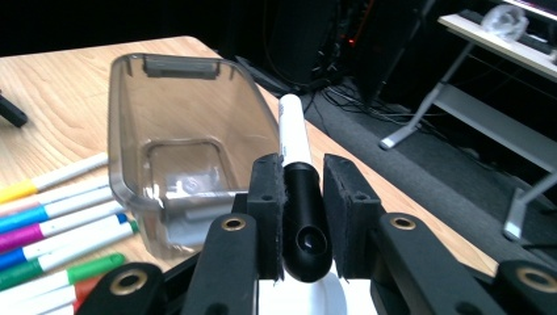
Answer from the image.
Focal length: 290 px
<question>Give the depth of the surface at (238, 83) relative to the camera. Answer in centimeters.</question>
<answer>39.2 cm</answer>
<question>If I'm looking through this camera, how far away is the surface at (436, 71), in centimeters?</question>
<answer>189.2 cm</answer>
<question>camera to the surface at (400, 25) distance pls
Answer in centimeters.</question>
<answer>167.1 cm</answer>
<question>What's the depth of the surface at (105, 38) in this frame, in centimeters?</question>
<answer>142.2 cm</answer>
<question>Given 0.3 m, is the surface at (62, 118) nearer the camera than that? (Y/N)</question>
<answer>N</answer>
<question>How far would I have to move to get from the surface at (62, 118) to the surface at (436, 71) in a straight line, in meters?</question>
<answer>2.083 m</answer>
